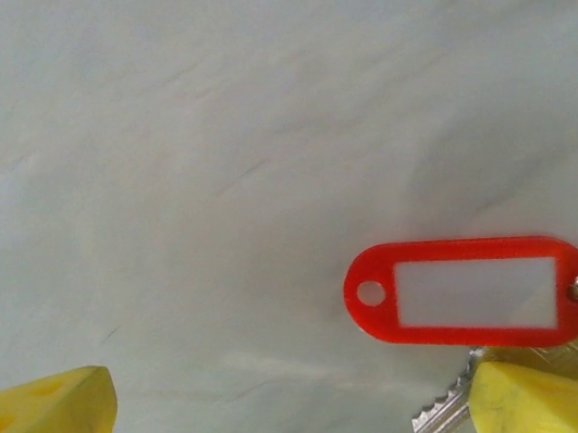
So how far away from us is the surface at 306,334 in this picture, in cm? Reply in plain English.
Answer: The distance between the lens and the surface at 306,334 is 10.8 cm.
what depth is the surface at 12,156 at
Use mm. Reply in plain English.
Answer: The range from the camera to the surface at 12,156 is 136 mm.
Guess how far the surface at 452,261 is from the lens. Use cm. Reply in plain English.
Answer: The camera sees the surface at 452,261 at a depth of 9.1 cm.
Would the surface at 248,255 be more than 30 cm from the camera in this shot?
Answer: No
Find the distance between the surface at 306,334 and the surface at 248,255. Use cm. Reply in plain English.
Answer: The real-world distance between the surface at 306,334 and the surface at 248,255 is approximately 2.5 cm.
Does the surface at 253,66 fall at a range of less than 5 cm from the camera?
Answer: No
